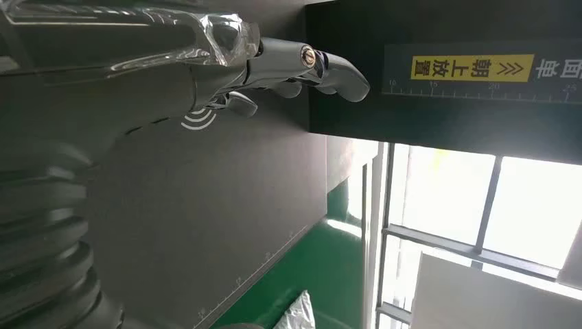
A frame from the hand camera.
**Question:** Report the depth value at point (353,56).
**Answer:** 11.8 inches

